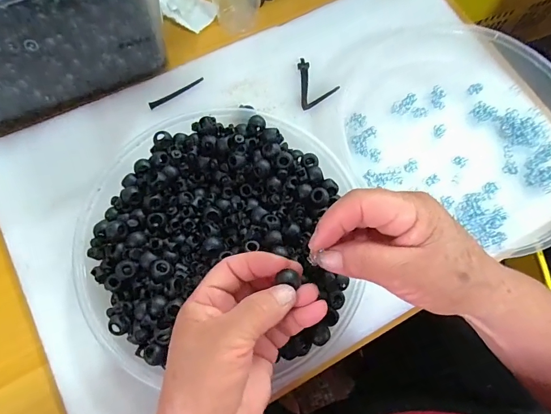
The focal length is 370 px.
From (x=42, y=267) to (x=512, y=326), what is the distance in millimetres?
354

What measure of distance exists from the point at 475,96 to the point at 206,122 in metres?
0.29

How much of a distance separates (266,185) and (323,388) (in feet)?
2.02

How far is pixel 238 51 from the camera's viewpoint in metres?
0.41

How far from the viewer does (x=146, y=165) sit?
1.050ft

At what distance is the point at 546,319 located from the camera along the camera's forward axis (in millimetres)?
220

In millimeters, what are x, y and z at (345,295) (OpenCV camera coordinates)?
(55, 69, 289)

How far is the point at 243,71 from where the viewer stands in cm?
39.9

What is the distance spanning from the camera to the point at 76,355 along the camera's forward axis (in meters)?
0.30

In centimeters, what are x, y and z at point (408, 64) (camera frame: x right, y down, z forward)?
(14.3, -15.3, 39.6)

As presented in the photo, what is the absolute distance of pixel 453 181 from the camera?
357 mm

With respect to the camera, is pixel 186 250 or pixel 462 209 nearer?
pixel 186 250

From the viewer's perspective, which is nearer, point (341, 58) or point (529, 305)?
point (529, 305)

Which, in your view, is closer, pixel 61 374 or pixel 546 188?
pixel 61 374

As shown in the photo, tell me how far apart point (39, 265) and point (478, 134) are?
1.423 feet

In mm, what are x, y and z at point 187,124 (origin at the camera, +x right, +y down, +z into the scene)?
(-80, -74, 333)

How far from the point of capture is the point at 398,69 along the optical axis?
394 millimetres

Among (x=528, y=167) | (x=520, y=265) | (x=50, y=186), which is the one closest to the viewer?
(x=50, y=186)

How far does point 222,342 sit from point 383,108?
0.951 ft

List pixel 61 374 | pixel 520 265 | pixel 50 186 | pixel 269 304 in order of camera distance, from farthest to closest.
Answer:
pixel 520 265, pixel 50 186, pixel 61 374, pixel 269 304

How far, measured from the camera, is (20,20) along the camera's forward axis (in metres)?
0.35

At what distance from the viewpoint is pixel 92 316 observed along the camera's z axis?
27.5 centimetres
